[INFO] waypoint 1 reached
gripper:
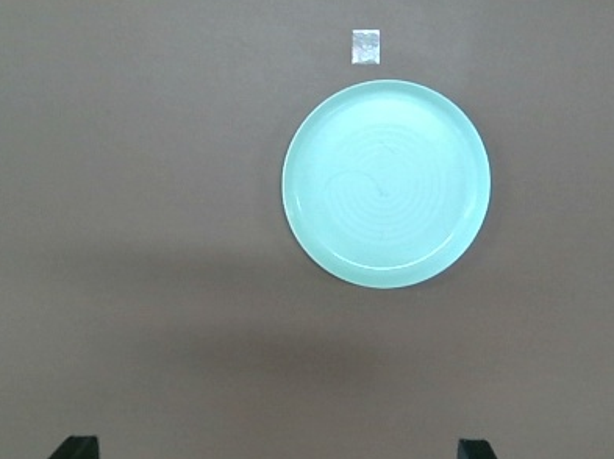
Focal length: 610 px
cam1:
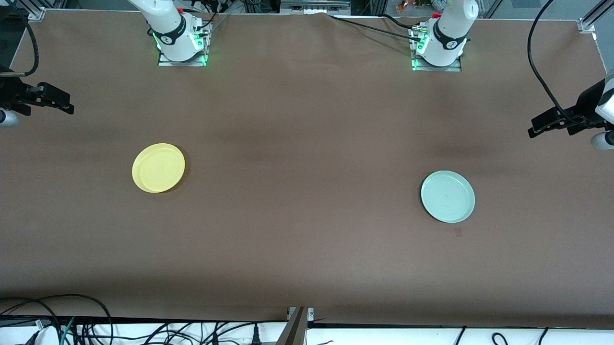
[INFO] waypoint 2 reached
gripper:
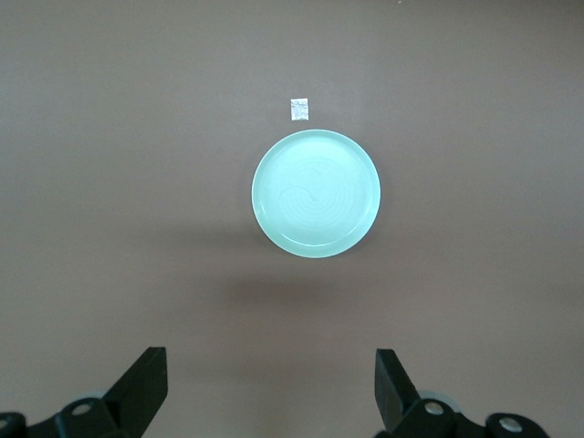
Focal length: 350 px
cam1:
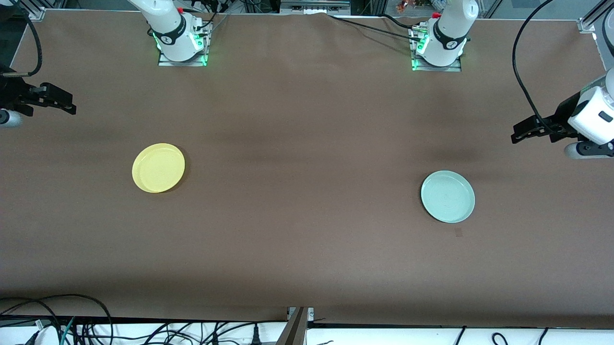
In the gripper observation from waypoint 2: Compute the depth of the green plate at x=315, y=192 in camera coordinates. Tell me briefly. Roughly 51.3 centimeters from the viewpoint.
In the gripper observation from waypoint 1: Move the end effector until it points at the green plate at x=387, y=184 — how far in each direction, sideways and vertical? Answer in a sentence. That's 7.0 centimeters to the right and 6.3 centimeters up.
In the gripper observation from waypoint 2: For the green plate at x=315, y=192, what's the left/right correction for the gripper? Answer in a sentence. I'd say 3.9 centimeters to the right.
